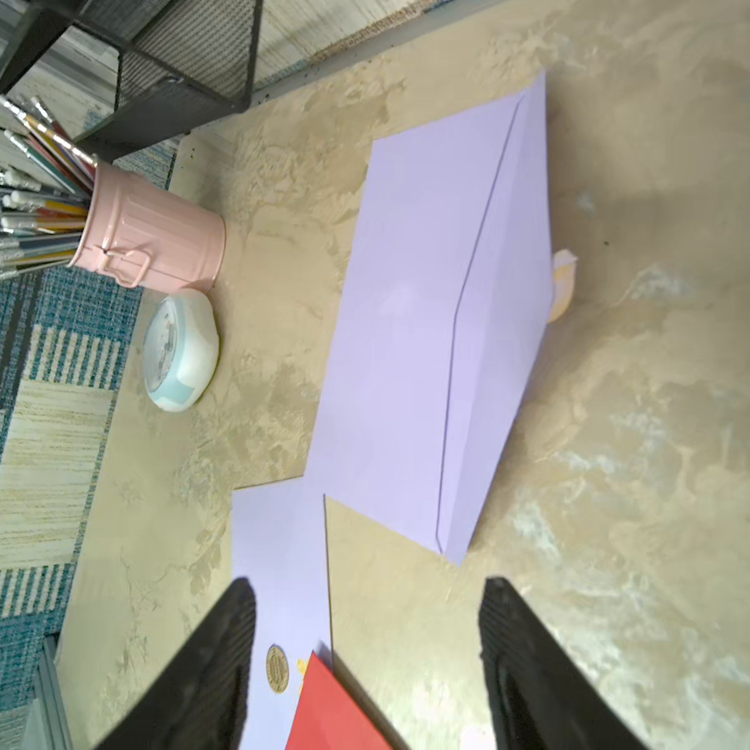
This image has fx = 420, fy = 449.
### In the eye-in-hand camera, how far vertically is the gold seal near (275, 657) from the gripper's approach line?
0.190m down

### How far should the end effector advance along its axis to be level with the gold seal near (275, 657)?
roughly 0.105m

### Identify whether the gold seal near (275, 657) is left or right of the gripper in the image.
left

